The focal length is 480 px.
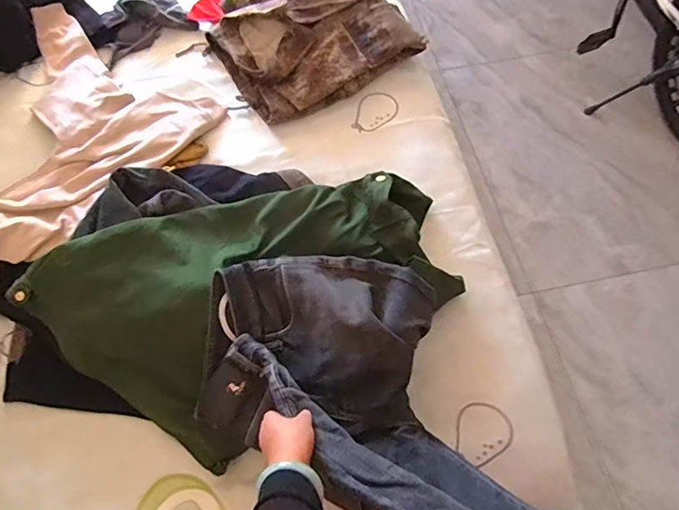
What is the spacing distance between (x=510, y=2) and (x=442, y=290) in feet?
5.13

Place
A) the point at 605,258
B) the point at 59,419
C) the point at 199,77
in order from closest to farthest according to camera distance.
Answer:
the point at 59,419, the point at 199,77, the point at 605,258

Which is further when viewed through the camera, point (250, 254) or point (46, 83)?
point (46, 83)

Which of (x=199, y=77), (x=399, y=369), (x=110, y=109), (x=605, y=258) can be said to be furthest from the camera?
(x=605, y=258)

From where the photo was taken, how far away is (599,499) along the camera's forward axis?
1230 mm

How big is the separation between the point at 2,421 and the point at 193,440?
0.32 metres

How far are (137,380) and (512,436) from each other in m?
0.58

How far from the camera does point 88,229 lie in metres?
0.77

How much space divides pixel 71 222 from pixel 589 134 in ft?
5.26

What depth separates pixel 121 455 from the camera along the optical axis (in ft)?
2.44

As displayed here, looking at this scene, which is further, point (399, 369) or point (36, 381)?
point (36, 381)

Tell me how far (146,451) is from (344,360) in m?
0.35

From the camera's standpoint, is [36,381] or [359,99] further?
[359,99]

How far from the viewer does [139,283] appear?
0.73 m

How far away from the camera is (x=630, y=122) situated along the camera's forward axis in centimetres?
175.8

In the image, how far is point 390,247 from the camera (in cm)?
82.5

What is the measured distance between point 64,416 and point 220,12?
0.89m

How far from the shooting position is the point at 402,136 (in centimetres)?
98.3

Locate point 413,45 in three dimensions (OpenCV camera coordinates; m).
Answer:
(0.153, -0.444, 1.022)

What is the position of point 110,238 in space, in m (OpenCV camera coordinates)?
(-0.369, -0.026, 0.743)

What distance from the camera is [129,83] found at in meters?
0.99

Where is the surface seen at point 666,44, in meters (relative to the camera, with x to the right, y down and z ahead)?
(1.008, -0.659, 1.594)

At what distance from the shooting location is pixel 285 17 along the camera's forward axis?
99.7 cm
